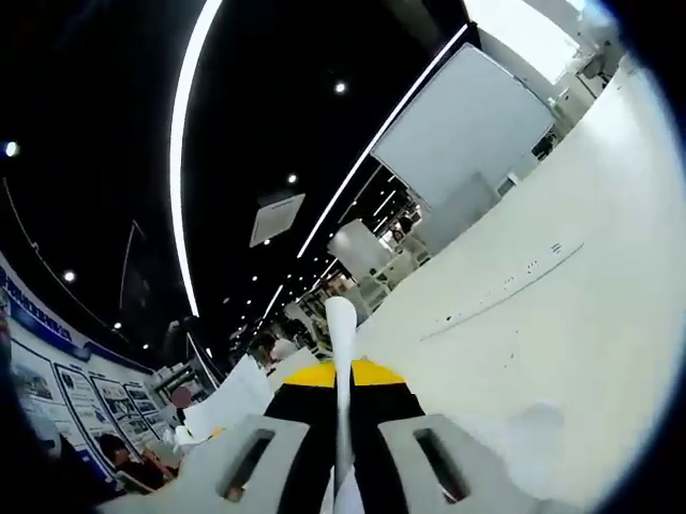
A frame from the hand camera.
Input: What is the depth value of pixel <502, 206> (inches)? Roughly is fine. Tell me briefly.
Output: It's 24 inches away.
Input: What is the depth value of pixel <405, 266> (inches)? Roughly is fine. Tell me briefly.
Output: It's 137 inches away.
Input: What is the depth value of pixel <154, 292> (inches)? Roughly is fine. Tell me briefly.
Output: It's 108 inches away.
